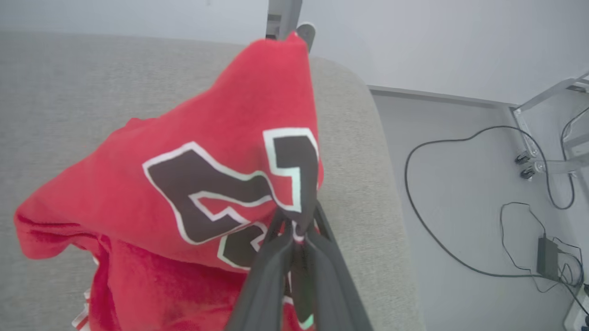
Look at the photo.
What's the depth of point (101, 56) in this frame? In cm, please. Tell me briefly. Point (101, 56) sits about 27.2 centimetres away.
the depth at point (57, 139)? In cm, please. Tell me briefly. I'd estimate 21.3 centimetres.
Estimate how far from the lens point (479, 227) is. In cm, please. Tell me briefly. It's 77.5 centimetres away.
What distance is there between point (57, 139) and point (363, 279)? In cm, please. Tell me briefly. Somewhere around 33.5 centimetres.
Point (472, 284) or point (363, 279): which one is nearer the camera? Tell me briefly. Looks like point (363, 279).
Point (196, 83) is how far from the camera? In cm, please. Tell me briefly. Maybe 28.4 centimetres.
